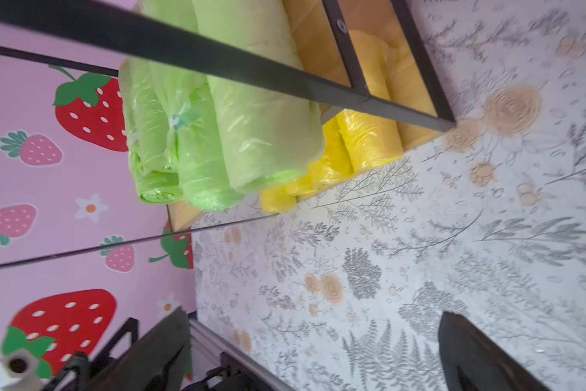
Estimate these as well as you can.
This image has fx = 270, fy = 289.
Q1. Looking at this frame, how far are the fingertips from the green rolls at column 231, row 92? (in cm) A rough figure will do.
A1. 10

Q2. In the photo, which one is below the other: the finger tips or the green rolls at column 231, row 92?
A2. the finger tips

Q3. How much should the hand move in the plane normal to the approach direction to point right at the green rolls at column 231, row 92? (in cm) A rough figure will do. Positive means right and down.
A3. [-4, -7]

